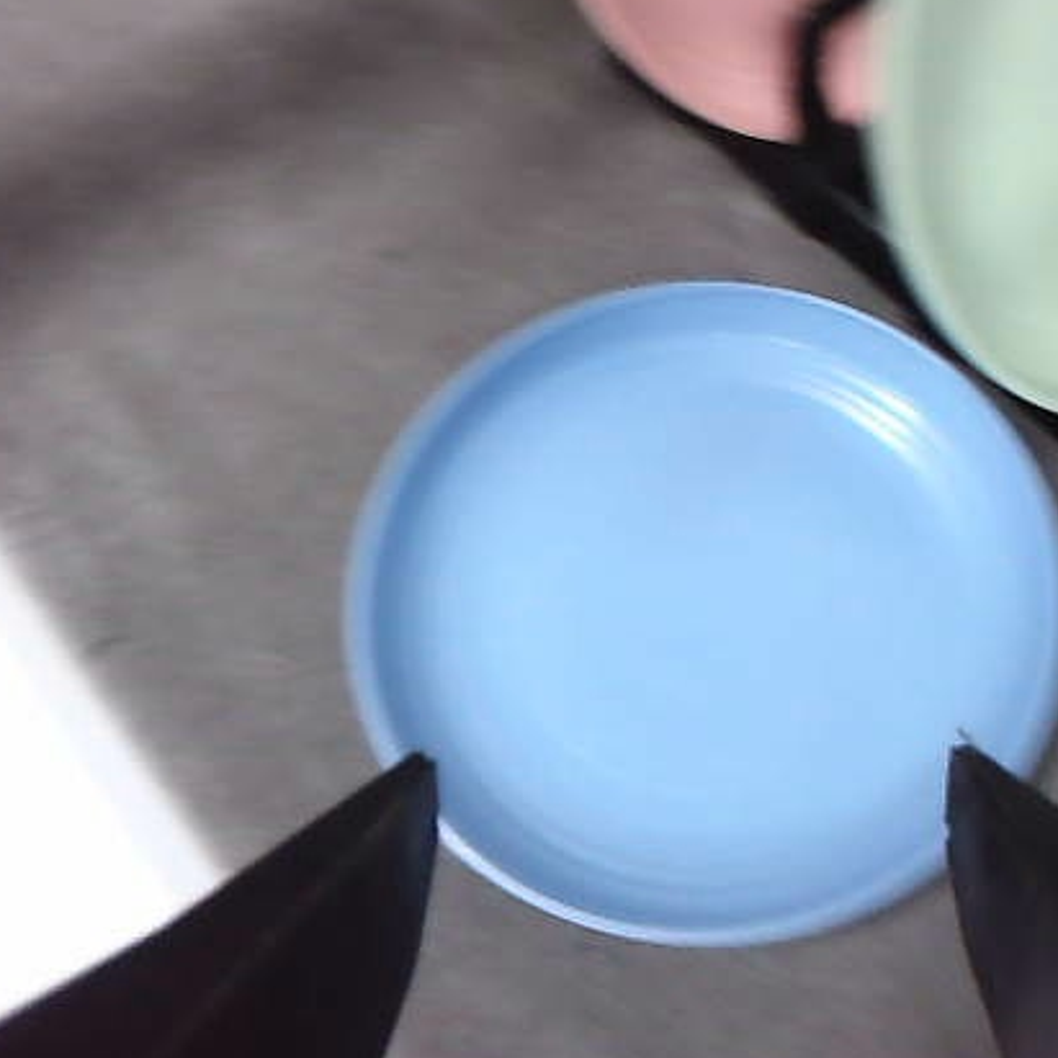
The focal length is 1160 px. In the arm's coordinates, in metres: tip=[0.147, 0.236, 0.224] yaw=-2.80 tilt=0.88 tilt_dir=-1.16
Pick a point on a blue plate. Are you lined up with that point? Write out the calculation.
Blue plate: pixel (709, 554)
Going straight down, the gripper lands at: (741, 1008)
Offset right in the image ≈ -0.008 m
Offset up in the image ≈ 0.125 m
Image right, in the arm's axes = (cos(yaw), sin(yaw)) = (cos(-2.80), sin(-2.80)) = (-0.942, -0.335)
Image up, in the arm's axes = (-sin(yaw), cos(yaw)) = (0.335, -0.942)
Move = offset right * image right + offset up * image up = -0.008 * (-0.942, -0.335) + 0.125 * (0.335, -0.942) = (0.049, -0.115) m
Goal = tip + move = (0.147, 0.236) + (0.049, -0.115) = (0.196, 0.121) m
Length of the move = sqrt(0.049^2 + (-0.115)^2) = 0.125 m
Lined up (within 0.02 m)? 0.125 >= 0.02, so no
